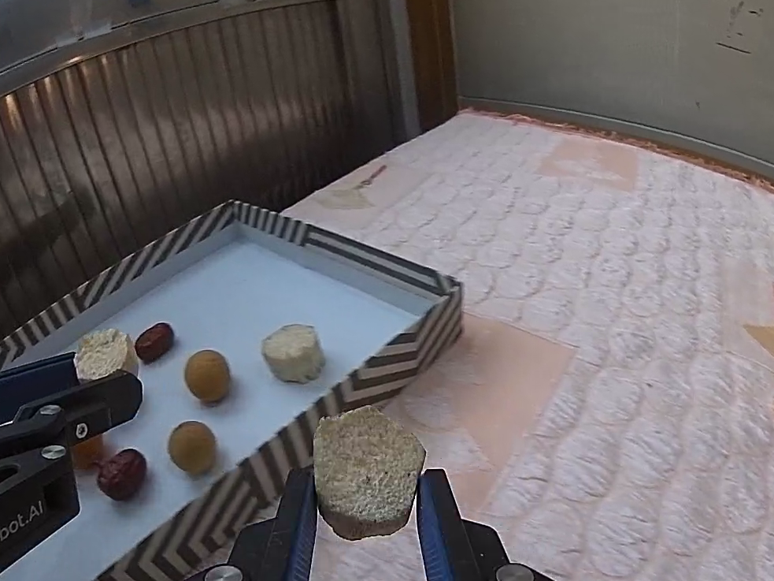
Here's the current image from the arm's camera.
Does the similar chunk or the quilt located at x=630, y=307 sit farther from the camera? The quilt.
Is the similar chunk's width bigger than 1 cm? Return a boolean. True
Checking: how far is the quilt from the similar chunk located at x=368, y=473? 23.7 cm.
